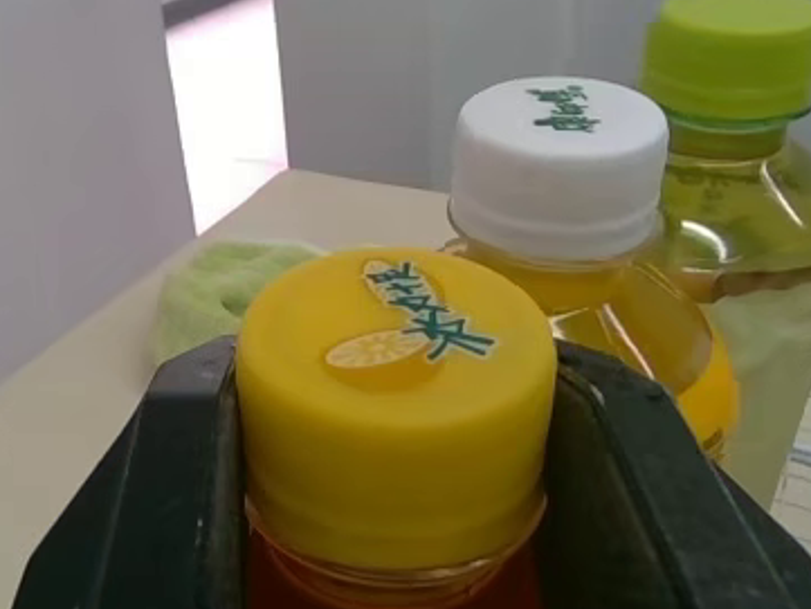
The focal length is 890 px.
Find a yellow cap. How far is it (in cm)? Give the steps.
Location: (394, 365)
Edges: (241, 402), (548, 417)
Span in the image = √((548 - 241)² + (417 - 402)²) = 307 px
Physical span ≈ 2.7 cm
Distance = focal length × physical span / span in the image = 890 × 2.7 / 307 = 7.8 cm
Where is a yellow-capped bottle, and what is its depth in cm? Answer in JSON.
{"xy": [558, 160], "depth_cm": 10.4}
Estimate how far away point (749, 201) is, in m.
0.161
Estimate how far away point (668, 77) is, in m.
0.156
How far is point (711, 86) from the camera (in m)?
0.153
